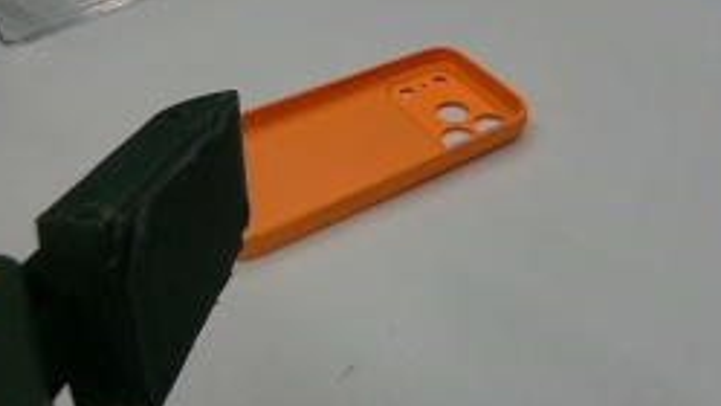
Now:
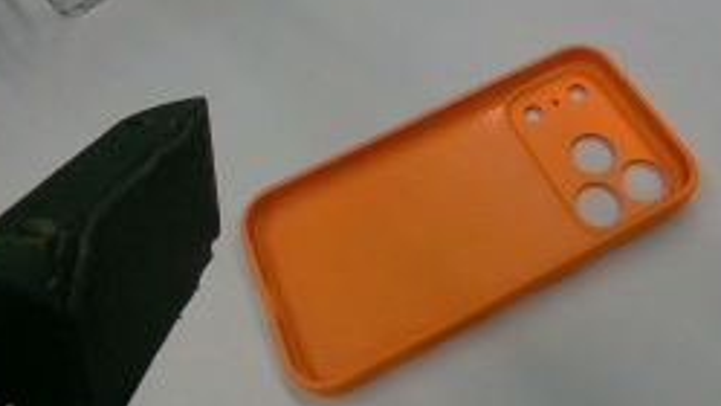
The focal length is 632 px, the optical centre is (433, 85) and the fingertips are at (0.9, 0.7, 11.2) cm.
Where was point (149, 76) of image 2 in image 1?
[84, 83]
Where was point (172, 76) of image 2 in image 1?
[105, 83]
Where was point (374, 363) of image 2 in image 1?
[289, 222]
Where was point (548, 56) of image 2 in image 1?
[417, 53]
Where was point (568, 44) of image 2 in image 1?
[432, 47]
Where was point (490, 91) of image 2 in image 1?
[373, 74]
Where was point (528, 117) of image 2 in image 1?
[403, 94]
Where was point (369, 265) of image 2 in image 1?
[279, 177]
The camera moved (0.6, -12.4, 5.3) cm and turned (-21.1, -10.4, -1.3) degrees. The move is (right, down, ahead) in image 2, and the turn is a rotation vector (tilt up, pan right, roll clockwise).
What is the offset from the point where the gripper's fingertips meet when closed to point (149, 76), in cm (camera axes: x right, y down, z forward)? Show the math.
Match in image 1: (84, 83)
Lens distortion: small
Without the rotation = (84, 83) rotated by (21.1, 10.4, 1.3) degrees = (206, -158)
Parallax in y = -158 - 76 = -234 px
Pixels from centre = -158 - 85 = -243 px
Depth = (focal length × move down - pixels from centre × move ahead) / parallax = (632 × (-12.4) - (-243) × 5.3) / (-234) = (-7836.8 - (-1287.9)) / (-234) = -6548.9 / (-234) = 28.0 cm
Right of the camera = (x - centre x) × depth / focal length = (149 - 433) × 28.0 / 632 = -12.6 cm
Down from the camera = (y - centre y) × depth / focal length = (76 - 85) × 28.0 / 632 = -0.4 cm
Offset = (right, down, depth) - fingertips = (-12.6, -0.4, 28.0) - (0.9, 0.7, 11.2) = (-13.5, -1.1, 16.8) cm
Between the fingers? no
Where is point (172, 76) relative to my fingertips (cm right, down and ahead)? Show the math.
Match in image 1: (105, 83)
Lens distortion: small
Without the rotation = (105, 83) rotated by (21.1, 10.4, 1.3) degrees = (226, -159)
Parallax in y = -159 - 76 = -235 px
Pixels from centre = -159 - 85 = -244 px
Depth = (focal length × move down - pixels from centre × move ahead) / parallax = (632 × (-12.4) - (-244) × 5.3) / (-235) = (-7836.8 - (-1293.2)) / (-235) = -6543.6 / (-235) = 27.8 cm
Right of the camera = (x - centre x) × depth / focal length = (172 - 433) × 27.8 / 632 = -11.5 cm
Down from the camera = (y - centre y) × depth / focal length = (76 - 85) × 27.8 / 632 = -0.4 cm
Offset = (right, down, depth) - fingertips = (-11.5, -0.4, 27.8) - (0.9, 0.7, 11.2) = (-12.4, -1.1, 16.6) cm
Between the fingers? no
